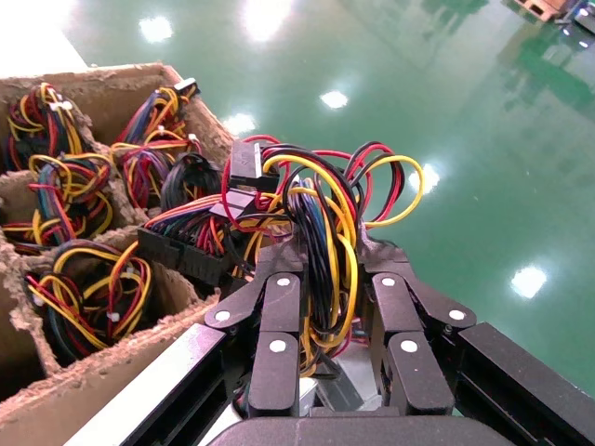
Is it the case that pixel (212, 164) lies farther from the camera than pixel (496, 372)? Return JSON. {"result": true}
In terms of depth, which comes first from the camera: pixel (368, 245) or pixel (208, 179)? Return JSON. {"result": "pixel (368, 245)"}
4 centimeters — is pixel (271, 384) closer than that to the camera? Return JSON. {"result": false}
